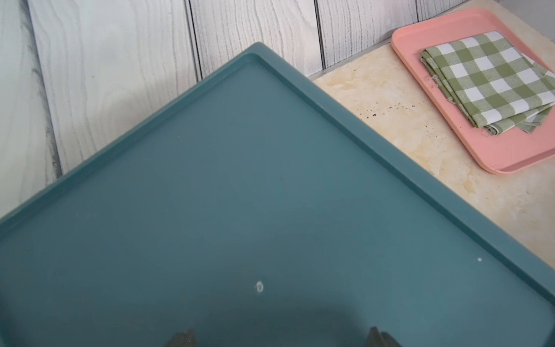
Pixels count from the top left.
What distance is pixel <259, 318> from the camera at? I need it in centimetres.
9.6 centimeters
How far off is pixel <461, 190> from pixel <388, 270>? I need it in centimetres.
34.4 centimeters
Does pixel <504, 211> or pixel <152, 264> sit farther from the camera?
pixel <504, 211>
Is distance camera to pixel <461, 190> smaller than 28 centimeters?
no
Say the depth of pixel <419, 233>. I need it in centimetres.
11.0 centimeters
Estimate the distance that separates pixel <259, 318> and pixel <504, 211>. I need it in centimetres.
41.4 centimeters
